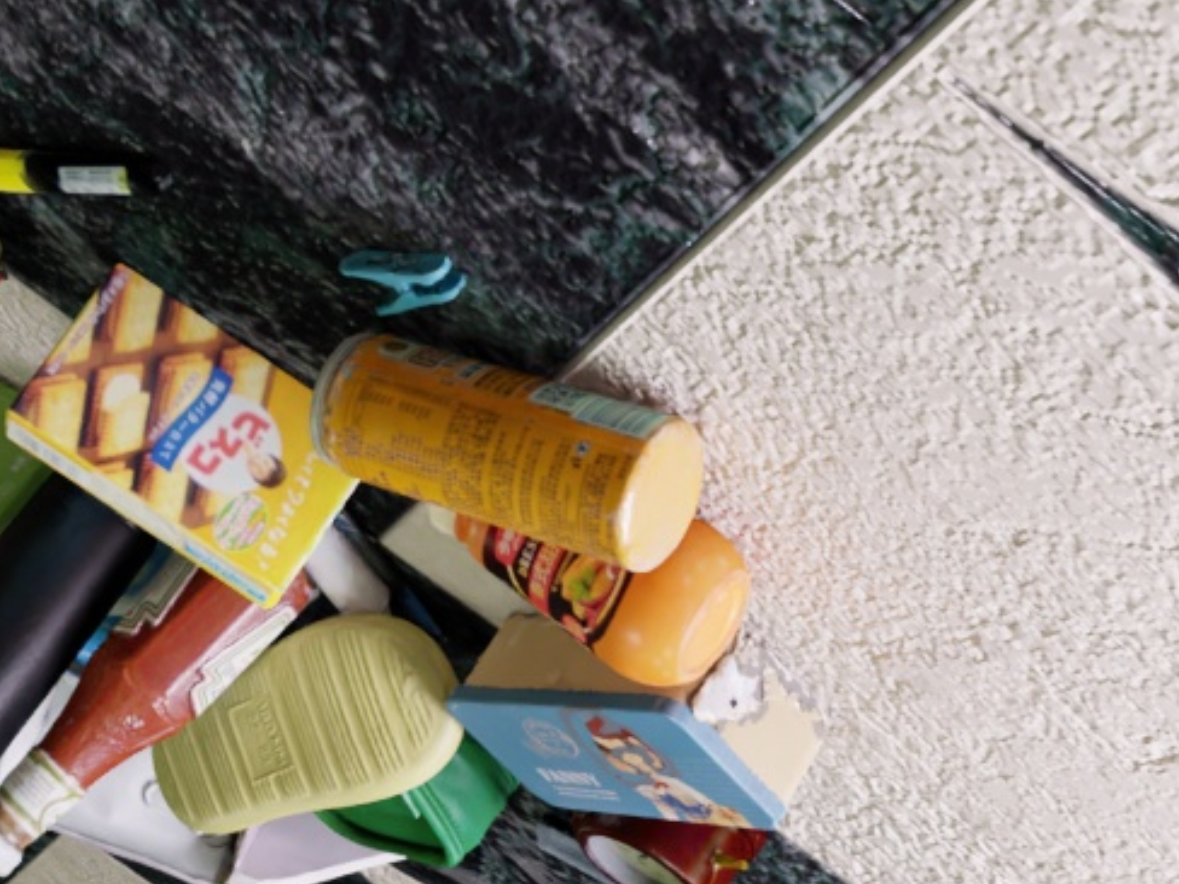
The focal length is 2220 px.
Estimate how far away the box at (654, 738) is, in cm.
98.7
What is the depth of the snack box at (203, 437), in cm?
95.4
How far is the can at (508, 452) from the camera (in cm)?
83.3
